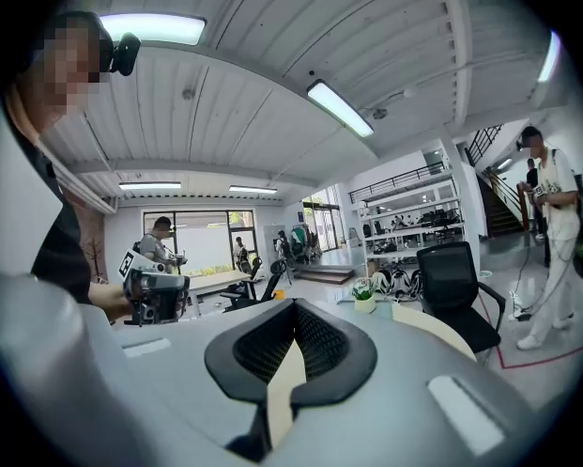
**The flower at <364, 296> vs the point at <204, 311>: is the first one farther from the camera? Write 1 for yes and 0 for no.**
0

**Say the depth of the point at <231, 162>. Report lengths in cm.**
244.2 cm.

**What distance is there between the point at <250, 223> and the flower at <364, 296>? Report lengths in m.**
4.769 m.

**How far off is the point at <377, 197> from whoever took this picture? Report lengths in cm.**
275.7 cm.

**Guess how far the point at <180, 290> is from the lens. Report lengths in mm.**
212 mm.

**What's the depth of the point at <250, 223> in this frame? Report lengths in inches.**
197.0 in.

